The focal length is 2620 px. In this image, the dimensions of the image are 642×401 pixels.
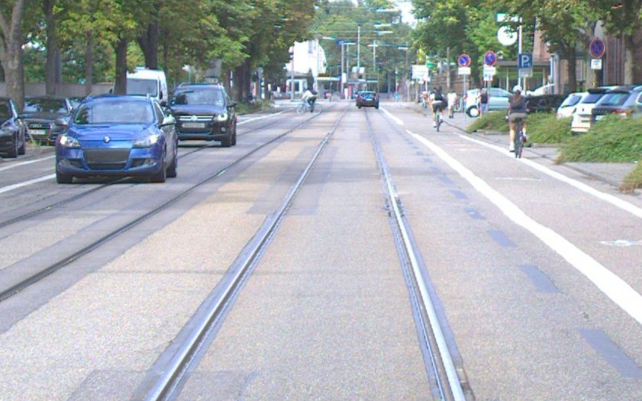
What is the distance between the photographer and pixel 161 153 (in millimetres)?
42933

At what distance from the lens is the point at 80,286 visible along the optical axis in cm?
2002

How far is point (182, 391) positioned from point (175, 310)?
4708 mm

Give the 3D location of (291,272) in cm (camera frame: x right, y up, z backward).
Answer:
(-24, -60, -2192)

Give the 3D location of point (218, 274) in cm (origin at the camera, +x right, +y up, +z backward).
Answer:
(-83, -59, -2115)

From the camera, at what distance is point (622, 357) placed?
15078mm

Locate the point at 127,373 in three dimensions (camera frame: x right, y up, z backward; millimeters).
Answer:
(-1022, -907, -13824)

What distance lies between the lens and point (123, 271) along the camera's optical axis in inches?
853

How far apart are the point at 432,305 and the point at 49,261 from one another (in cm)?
543

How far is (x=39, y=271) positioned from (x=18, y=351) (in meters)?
6.79

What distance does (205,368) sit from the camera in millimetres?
14470

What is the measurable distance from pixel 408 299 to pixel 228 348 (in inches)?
149

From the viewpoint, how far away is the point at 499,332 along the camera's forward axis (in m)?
16.5

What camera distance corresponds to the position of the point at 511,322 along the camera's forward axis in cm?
1733

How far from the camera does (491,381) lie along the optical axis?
45.2 ft

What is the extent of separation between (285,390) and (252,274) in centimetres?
817

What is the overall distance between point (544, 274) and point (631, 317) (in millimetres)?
3816

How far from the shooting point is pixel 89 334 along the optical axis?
16104 millimetres
